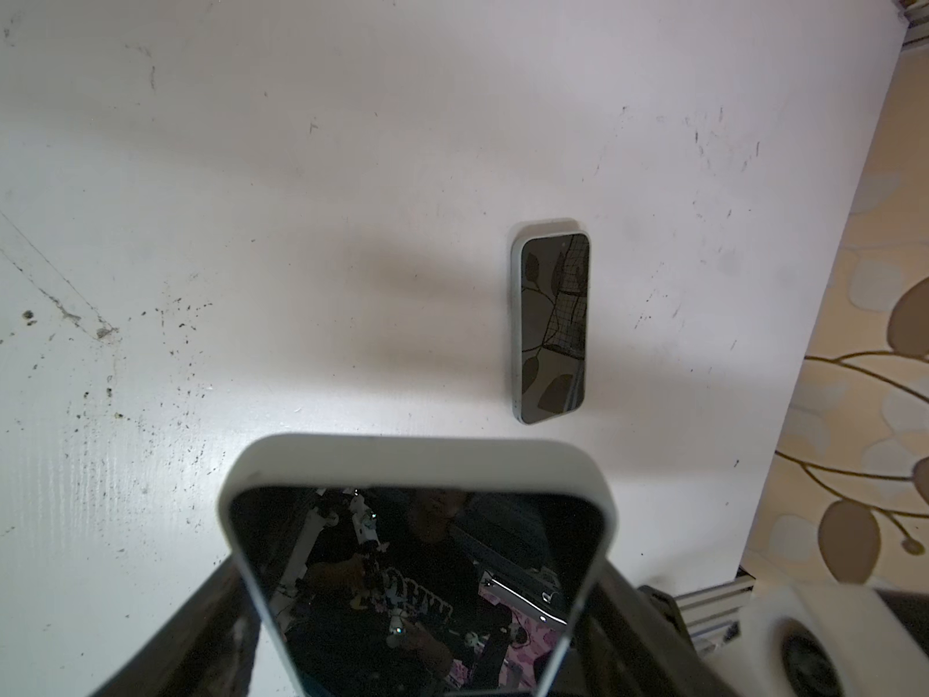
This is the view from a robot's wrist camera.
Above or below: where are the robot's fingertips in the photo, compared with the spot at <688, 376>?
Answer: below
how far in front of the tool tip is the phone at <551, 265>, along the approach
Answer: 9.6 in
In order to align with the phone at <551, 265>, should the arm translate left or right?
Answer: right
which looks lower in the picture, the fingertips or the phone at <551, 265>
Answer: the fingertips
